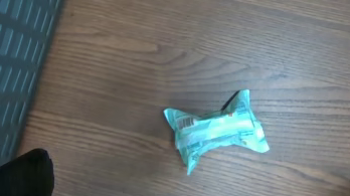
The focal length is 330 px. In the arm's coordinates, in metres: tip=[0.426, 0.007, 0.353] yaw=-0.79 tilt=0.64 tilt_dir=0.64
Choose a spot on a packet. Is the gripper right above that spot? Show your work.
Packet: pixel (214, 130)
Where the gripper would land: (193, 124)
Error right in the image ≈ 0.027 m
Error up in the image ≈ -0.007 m
Image right, in the arm's axes = (cos(yaw), sin(yaw)) = (cos(-0.79), sin(-0.79)) = (0.704, -0.710)
Image up, in the arm's axes = (-sin(yaw), cos(yaw)) = (0.710, 0.704)
Move = error right × image right + error up × image up = 0.027 × (0.704, -0.710) + (-0.007) × (0.710, 0.704) = (0.014, -0.024) m
Goal = tip + move = (0.426, 0.007) + (0.014, -0.024) = (0.440, -0.017) m
Distance to move = √(0.014² + (-0.024)²) = 0.028 m
Lined up (within 0.02 m)? 0.028 ≥ 0.02, so no
